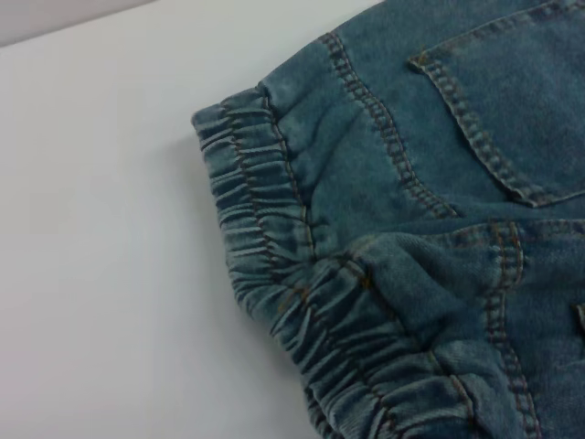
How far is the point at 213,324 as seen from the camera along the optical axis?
0.265 metres

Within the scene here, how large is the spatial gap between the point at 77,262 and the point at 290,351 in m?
0.122

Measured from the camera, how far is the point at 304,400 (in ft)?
0.806

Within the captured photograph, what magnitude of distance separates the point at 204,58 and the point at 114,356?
0.186 m

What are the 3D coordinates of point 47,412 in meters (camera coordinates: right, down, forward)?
(-0.107, 0.085, 0.252)

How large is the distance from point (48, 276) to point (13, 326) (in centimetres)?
2.9

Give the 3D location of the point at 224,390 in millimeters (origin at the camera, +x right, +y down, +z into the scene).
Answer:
(-28, 75, 251)

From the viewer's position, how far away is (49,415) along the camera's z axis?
0.251 metres

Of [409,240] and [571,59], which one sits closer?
[409,240]

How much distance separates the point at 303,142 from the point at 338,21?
4.10 inches

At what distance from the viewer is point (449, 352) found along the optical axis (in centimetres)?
23.3

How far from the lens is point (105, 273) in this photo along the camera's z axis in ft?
0.926

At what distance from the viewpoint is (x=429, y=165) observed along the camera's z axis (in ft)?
0.939

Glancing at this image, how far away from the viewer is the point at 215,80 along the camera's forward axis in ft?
1.105

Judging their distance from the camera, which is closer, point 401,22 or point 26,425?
point 26,425

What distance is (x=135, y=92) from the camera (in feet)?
1.108

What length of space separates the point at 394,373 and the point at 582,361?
0.081 meters

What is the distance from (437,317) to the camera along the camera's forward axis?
0.790ft

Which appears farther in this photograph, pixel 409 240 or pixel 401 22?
pixel 401 22

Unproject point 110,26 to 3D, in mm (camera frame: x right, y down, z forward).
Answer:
(-114, -127, 365)

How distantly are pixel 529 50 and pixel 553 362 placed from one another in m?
0.175
